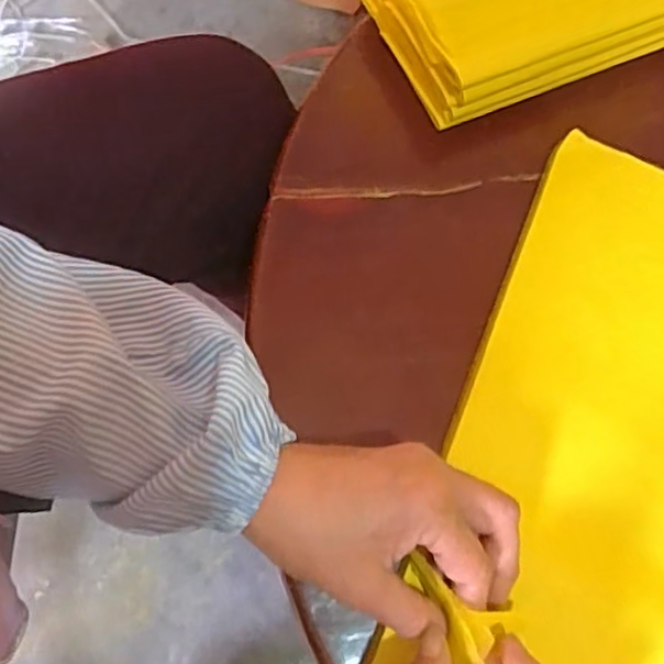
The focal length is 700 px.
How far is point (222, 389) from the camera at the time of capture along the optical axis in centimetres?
30.1

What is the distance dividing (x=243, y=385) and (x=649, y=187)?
291 millimetres

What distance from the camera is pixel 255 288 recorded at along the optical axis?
16.24 inches

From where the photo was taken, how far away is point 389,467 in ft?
1.050

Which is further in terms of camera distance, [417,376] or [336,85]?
[336,85]

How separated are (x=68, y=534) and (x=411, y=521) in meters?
0.661

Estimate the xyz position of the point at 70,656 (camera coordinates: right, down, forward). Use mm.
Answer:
(-296, 367, 789)

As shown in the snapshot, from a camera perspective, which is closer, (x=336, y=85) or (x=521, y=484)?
(x=521, y=484)

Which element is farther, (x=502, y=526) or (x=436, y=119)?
(x=436, y=119)

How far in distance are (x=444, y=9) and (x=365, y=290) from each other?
0.583 ft

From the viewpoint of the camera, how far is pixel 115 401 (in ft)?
0.963

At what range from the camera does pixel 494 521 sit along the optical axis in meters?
0.333

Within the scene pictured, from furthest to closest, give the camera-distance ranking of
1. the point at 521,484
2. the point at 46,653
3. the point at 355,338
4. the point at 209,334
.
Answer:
the point at 46,653
the point at 355,338
the point at 521,484
the point at 209,334

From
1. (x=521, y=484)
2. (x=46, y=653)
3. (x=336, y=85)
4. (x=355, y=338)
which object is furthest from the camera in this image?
(x=46, y=653)

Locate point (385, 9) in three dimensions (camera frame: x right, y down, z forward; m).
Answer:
(0.035, -0.214, 0.458)

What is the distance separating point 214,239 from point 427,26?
195 mm

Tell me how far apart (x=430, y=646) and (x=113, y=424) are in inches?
6.85

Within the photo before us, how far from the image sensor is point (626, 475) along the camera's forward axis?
0.380 meters

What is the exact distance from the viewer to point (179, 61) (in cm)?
43.7

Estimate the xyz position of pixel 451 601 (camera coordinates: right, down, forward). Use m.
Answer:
(0.056, 0.128, 0.332)

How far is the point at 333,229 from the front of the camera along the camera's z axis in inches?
16.75

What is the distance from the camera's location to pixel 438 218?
0.434 m

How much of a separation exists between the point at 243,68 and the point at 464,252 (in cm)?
18.8
